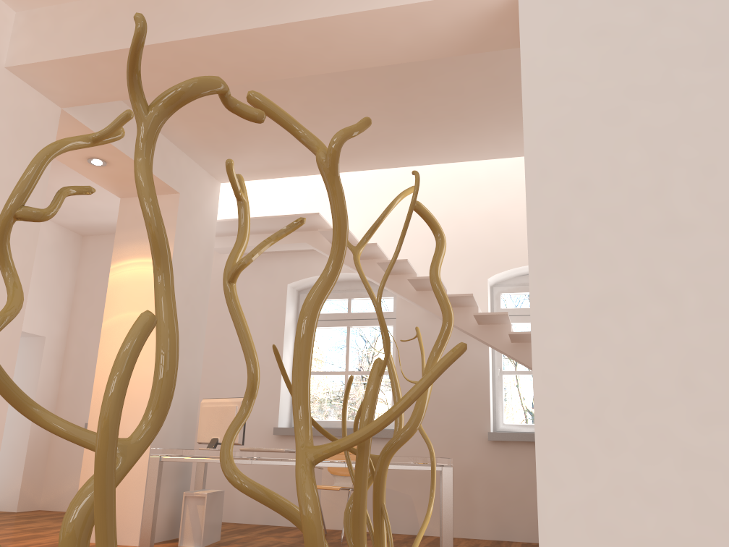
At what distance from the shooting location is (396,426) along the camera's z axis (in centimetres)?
63

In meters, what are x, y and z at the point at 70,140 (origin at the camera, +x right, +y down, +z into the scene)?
(-0.25, -0.11, 0.54)

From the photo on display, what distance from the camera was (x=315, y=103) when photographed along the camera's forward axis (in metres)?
5.04

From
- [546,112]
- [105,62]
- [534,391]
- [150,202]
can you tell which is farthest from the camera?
[105,62]

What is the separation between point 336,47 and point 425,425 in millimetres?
4164

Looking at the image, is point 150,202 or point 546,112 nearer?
point 546,112

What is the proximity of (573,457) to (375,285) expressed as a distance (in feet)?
23.8

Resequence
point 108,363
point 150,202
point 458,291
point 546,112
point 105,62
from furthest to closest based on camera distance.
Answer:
point 458,291
point 108,363
point 105,62
point 150,202
point 546,112

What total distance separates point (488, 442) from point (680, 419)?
643 centimetres

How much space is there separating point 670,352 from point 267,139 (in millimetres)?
5596

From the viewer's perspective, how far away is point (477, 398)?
6524 mm

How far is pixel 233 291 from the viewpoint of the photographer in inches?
25.0

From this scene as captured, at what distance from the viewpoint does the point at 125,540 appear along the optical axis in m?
5.09

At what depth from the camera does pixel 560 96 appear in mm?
309

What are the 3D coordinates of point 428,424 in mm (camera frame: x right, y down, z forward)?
(658, 1550, 6589)

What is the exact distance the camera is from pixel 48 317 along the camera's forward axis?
781 cm

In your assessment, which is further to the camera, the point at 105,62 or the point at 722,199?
the point at 105,62

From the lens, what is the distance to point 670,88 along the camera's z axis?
30cm

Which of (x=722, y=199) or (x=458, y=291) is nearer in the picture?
(x=722, y=199)

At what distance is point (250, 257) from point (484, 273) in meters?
6.38

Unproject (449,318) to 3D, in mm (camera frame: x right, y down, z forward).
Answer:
(84, 45, 637)

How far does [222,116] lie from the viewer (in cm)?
528

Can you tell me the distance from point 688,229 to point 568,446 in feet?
0.35
